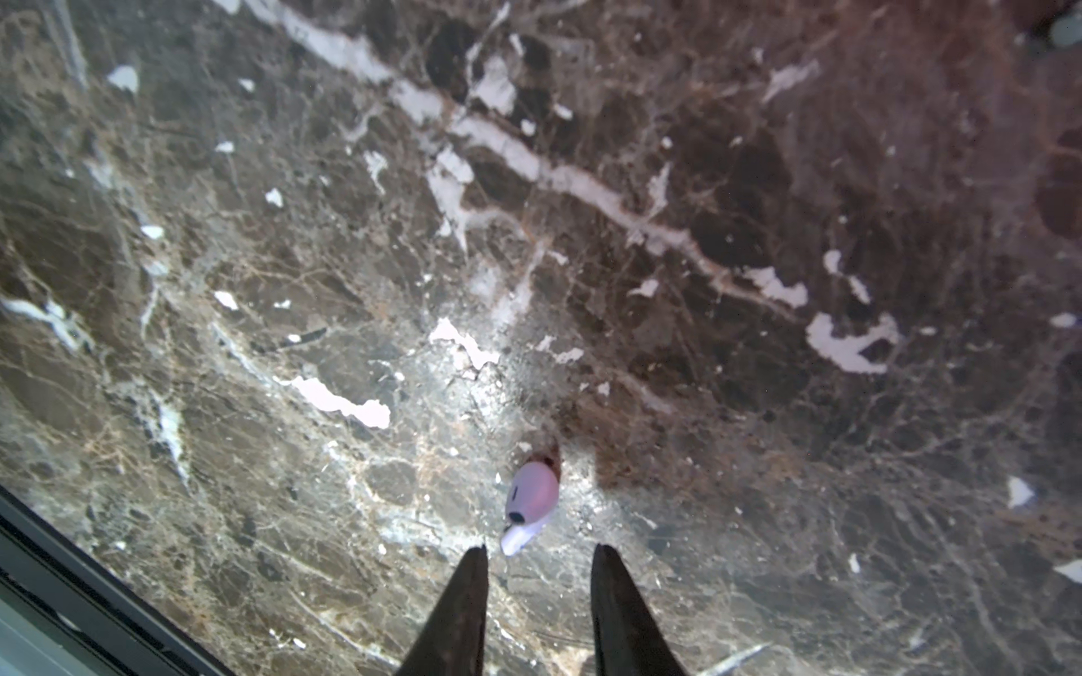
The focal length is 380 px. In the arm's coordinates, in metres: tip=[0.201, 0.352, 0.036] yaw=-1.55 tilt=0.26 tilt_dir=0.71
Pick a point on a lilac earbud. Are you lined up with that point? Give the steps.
Lilac earbud: pixel (535, 484)
Where the gripper would land: (539, 535)
Offset right in the image ≈ -0.002 m
Offset up in the image ≈ 0.013 m
Image right, in the arm's axes = (cos(yaw), sin(yaw)) = (cos(-1.55), sin(-1.55)) = (0.021, -1.000)
Image up, in the arm's axes = (-sin(yaw), cos(yaw)) = (1.000, 0.021)
Move = offset right × image right + offset up × image up = -0.002 × (0.021, -1.000) + 0.013 × (1.000, 0.021) = (0.013, 0.002) m
New position = tip + move = (0.201, 0.352) + (0.013, 0.002) = (0.214, 0.354) m
Length of the move = √(0.013² + 0.002²) = 0.013 m
Lined up (within 0.02 m)? 0.013 < 0.02, so yes
